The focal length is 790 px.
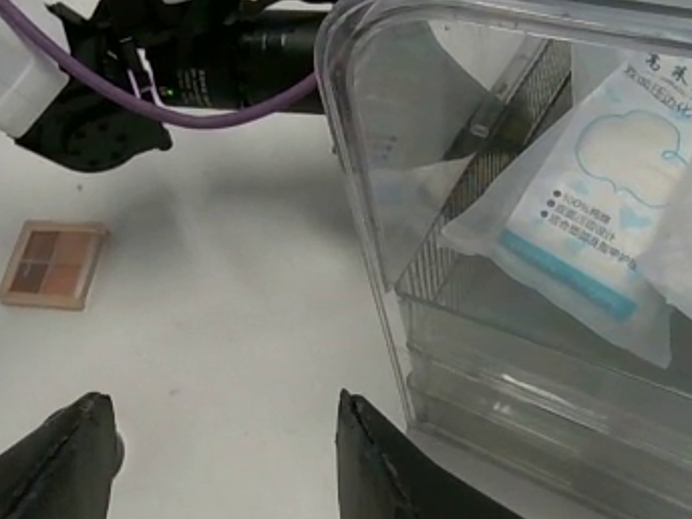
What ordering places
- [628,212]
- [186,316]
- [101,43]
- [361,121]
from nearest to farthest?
[361,121], [628,212], [101,43], [186,316]

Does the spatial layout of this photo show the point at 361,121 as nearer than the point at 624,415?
Yes

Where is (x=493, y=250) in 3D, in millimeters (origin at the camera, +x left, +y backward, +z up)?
(-59, -330, 3)

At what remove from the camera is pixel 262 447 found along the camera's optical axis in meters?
0.463

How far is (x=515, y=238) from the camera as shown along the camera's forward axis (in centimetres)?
32.8

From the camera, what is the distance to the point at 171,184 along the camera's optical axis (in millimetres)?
583

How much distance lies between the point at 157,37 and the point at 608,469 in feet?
1.036

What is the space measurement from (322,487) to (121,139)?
0.234 metres

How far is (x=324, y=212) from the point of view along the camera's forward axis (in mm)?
547

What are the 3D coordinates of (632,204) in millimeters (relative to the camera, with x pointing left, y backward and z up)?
(-110, -320, 21)

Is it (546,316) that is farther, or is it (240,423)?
(240,423)

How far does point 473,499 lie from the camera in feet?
0.312

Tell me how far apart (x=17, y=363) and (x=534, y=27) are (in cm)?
45.0

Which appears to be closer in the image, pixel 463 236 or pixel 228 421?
pixel 463 236

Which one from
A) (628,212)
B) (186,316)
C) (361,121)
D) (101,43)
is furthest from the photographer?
(186,316)

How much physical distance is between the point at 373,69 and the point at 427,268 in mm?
126

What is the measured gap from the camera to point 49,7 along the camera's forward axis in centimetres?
43.1

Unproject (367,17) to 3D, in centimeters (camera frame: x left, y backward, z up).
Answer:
(-0.5, -20.3, 6.0)

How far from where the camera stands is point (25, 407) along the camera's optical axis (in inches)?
19.78

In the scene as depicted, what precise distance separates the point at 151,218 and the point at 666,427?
1.234 feet

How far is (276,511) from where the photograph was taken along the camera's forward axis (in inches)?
17.36

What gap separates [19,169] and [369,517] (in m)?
0.588

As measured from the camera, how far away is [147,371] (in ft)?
1.649
